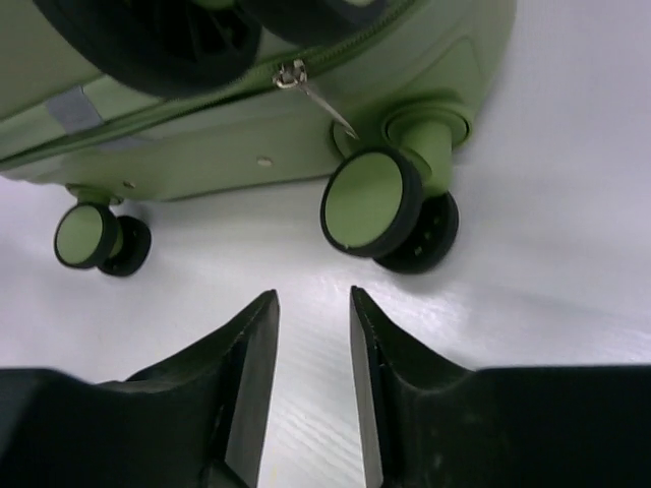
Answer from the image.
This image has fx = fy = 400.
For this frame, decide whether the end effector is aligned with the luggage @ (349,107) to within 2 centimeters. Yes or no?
no
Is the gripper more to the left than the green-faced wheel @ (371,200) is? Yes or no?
yes
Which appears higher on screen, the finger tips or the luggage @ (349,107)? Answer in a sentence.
In the shot, the luggage @ (349,107) appears higher than the finger tips.
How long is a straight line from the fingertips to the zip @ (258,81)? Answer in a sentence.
Distance is 8.4 centimeters.
